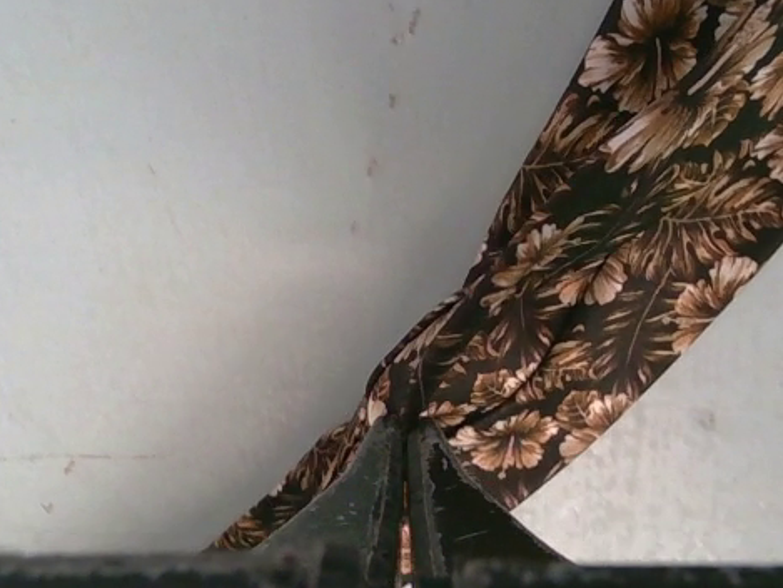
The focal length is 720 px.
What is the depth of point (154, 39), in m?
0.15
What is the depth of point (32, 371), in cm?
19.8
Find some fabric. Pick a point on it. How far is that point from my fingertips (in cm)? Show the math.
Where the fingertips would meet: at (404, 435), depth ≈ 14.9 cm
Fabric: at (768, 47), depth ≈ 14.1 cm
Ahead = object depth − fingertip depth = 14.1 − 14.9 = -0.8 cm
Right of the fingertips ≈ 7.2 cm
Down from the fingertips ≈ -7.7 cm
Distance = √(ahead² + right² + down²) = √((-0.8)² + 7.2² + (-7.7)²) = 10.6 cm
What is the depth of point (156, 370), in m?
0.19
